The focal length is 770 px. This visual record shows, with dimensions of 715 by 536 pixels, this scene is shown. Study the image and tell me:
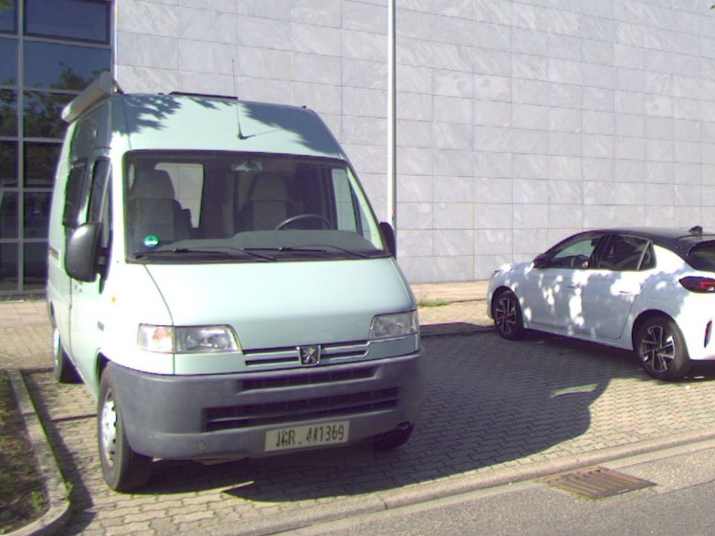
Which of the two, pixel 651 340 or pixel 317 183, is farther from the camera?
pixel 651 340

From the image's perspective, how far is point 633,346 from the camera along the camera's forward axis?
7.77 metres

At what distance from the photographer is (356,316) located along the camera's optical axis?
15.0 ft

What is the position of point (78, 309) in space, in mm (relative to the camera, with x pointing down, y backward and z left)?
(256, -5202, 1810)

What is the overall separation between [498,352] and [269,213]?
3487 mm

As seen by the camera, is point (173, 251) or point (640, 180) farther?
point (640, 180)

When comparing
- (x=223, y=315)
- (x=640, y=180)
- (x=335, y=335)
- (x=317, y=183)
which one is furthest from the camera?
(x=640, y=180)

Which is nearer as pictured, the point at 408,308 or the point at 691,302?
the point at 408,308

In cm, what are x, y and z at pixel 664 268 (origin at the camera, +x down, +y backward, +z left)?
(0, -754, -307)

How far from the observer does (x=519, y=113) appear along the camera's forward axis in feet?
61.2

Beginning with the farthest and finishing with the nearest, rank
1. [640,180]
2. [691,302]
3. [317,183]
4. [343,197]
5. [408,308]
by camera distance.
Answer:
[640,180]
[691,302]
[317,183]
[343,197]
[408,308]

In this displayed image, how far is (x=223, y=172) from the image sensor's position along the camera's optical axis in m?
6.28

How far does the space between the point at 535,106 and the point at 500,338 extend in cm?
1072

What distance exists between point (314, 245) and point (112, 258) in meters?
1.20

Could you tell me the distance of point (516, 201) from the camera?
61.5ft

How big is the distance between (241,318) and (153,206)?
82.2 inches

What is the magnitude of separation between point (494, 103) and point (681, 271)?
37.6ft

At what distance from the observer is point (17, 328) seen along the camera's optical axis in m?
10.0

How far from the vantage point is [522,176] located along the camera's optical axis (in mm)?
18761

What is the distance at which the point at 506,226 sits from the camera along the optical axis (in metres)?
18.6

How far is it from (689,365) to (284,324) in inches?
208

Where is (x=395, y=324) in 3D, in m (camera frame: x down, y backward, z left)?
(0.33, -4.70, -0.24)

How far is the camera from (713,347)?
716 cm
